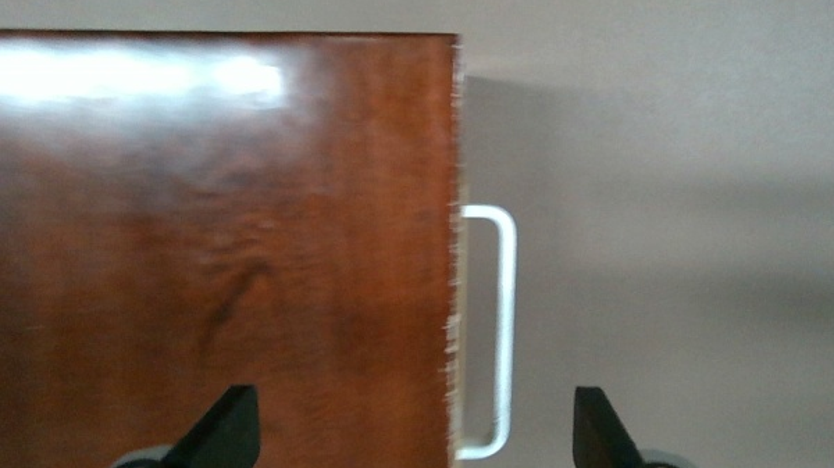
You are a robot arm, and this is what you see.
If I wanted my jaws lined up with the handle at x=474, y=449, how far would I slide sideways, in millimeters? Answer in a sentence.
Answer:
The arm's lateral step to align the jaws with the handle at x=474, y=449 is 34 millimeters to the right.
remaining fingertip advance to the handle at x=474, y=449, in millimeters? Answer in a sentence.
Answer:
Only counting the approach direction, the handle at x=474, y=449 is forward of the fingertip plane by 335 millimeters.
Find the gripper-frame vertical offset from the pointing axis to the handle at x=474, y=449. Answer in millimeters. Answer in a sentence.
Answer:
For the arm to point straight at the handle at x=474, y=449, its up/down shift in the end effector's frame is 196 millimeters down.
